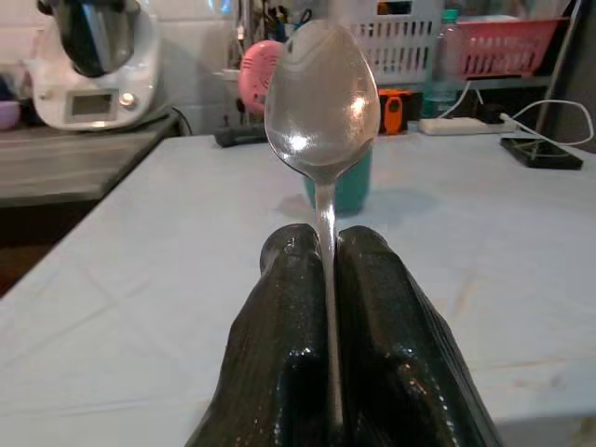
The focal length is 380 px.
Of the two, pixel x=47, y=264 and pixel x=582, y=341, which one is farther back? pixel x=47, y=264
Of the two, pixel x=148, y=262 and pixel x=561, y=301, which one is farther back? pixel x=148, y=262
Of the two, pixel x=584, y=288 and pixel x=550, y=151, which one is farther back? pixel x=550, y=151
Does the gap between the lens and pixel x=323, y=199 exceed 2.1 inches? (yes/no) yes
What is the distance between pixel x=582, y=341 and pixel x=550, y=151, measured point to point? about 17.9 inches
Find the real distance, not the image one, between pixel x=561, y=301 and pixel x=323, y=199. about 9.5 inches
